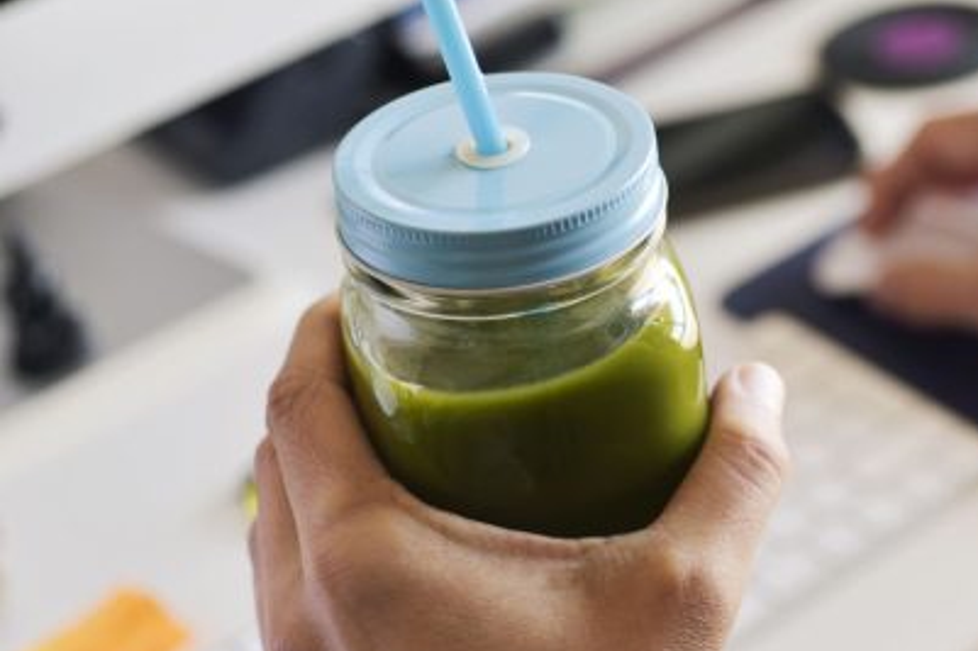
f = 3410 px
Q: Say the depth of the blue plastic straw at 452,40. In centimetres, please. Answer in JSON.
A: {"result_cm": 79.3}
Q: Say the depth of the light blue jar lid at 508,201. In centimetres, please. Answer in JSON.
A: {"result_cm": 78.1}
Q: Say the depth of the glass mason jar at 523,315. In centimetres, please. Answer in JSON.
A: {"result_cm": 79.1}
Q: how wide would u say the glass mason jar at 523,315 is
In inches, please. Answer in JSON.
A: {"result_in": 3.2}
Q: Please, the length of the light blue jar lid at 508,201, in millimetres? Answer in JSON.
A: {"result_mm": 75}
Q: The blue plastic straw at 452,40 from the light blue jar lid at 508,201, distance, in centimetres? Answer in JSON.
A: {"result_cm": 4.2}
